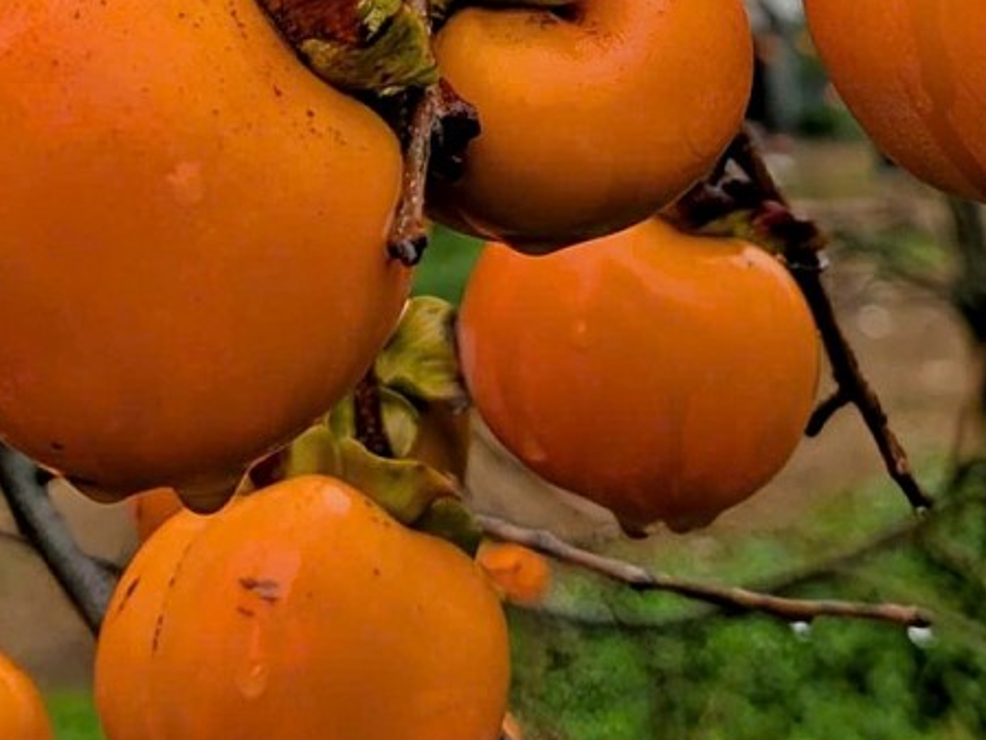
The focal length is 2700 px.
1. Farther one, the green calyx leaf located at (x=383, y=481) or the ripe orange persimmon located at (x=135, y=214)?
The green calyx leaf
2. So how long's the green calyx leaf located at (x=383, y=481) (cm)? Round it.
Approximately 3cm
